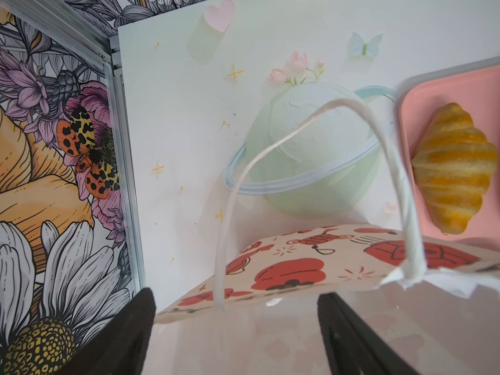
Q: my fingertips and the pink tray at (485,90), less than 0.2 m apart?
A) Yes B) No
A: B) No
